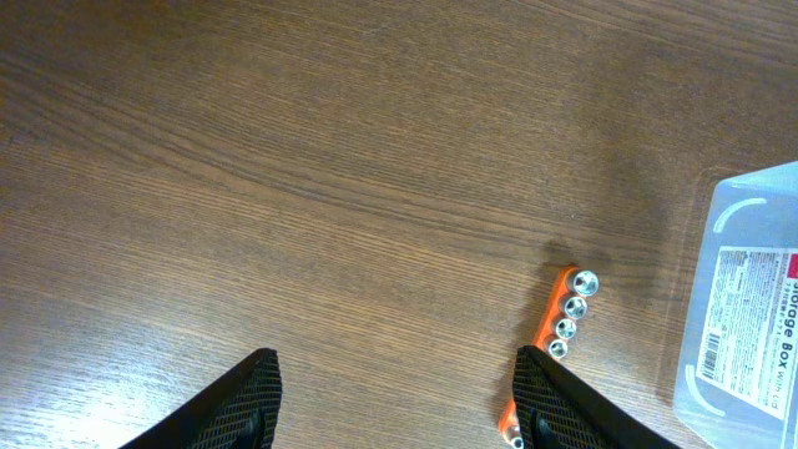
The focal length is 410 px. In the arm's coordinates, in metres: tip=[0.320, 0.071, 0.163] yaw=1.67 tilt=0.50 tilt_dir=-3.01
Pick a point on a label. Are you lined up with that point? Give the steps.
Label: pixel (749, 341)
Spot straight below the gripper: (401, 286)
Offset right in the image ~ 0.172 m
Offset up in the image ~ -0.016 m
Image right, in the arm's axes = (cos(yaw), sin(yaw)) = (cos(1.67), sin(1.67)) = (-0.099, 0.995)
Image up, in the arm's axes = (-sin(yaw), cos(yaw)) = (-0.995, -0.099)
Move = offset right * image right + offset up * image up = 0.172 * (-0.099, 0.995) + (-0.016) * (-0.995, -0.099) = (-0.001, 0.173) m
New position = tip + move = (0.320, 0.071) + (-0.001, 0.173) = (0.319, 0.244) m
Distance to move = sqrt((-0.001)**2 + 0.173**2) = 0.173 m
Lined up (within 0.02 m)? 0.173 >= 0.02, so no
